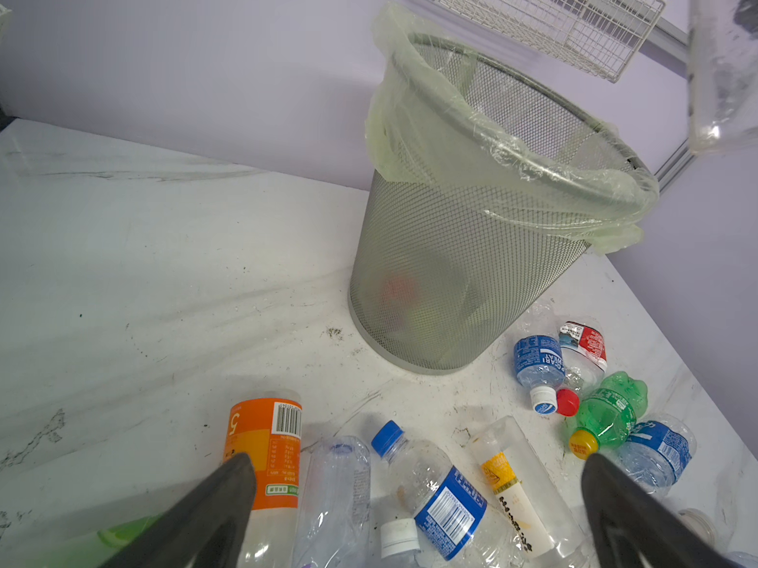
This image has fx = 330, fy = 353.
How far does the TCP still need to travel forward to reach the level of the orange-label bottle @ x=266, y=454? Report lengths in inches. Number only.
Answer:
4
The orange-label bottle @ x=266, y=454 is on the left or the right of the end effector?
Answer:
left
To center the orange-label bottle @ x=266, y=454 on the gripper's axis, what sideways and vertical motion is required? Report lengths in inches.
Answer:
5 left and 5 down
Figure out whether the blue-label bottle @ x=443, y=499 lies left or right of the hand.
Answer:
right
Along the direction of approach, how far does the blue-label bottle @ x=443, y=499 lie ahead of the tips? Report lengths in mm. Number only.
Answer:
112
